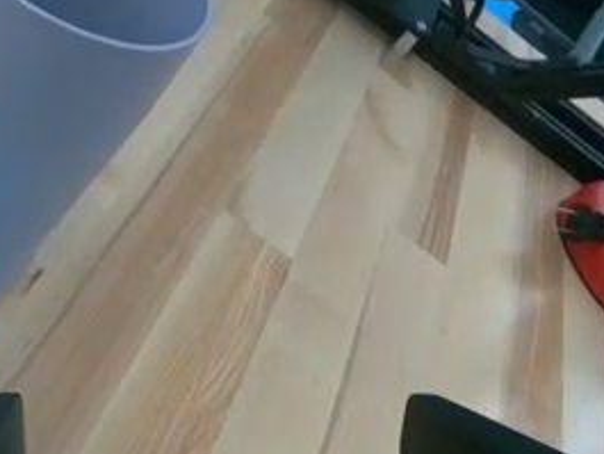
Give me the range from the camera to the lavender cup at (26, 74). Measure in m.
=> Somewhere near 0.176 m.
depth of the spot at (393, 443)
Measure in m.
=> Its depth is about 0.338 m.
Less than 1 m from the camera: is that where the spot at (495, 185) is? (Y/N)
=> Y
